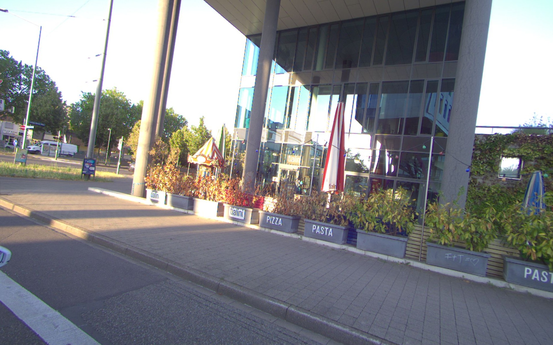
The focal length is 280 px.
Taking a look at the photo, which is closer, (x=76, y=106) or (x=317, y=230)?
(x=317, y=230)

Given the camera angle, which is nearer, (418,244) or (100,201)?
(418,244)

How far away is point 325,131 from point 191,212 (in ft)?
31.8

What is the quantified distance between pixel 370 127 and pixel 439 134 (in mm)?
3162

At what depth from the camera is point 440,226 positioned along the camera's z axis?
5.46m

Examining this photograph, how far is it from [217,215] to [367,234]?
170 inches

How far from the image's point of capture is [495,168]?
16.2 meters

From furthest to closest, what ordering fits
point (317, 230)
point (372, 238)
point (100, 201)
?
1. point (100, 201)
2. point (317, 230)
3. point (372, 238)

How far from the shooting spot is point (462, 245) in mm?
5739

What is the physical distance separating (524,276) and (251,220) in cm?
575

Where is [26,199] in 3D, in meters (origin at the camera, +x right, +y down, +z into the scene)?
(-7.15, 0.52, 8.09)

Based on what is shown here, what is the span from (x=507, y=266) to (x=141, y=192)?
1160cm

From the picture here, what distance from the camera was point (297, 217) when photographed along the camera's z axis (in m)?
7.46

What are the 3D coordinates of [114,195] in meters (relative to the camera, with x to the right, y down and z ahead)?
(-6.32, 0.56, 11.01)

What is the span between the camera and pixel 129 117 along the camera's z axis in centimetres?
6642

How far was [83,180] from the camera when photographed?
1643cm

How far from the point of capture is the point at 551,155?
14.9 m

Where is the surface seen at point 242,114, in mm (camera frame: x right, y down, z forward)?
(-2411, -4318, 19404)

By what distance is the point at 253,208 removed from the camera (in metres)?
8.22

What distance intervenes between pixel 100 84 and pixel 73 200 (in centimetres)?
1092

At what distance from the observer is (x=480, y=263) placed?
5.18 m

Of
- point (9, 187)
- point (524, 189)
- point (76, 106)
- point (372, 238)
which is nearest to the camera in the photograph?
point (372, 238)

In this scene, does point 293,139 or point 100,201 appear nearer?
point 100,201
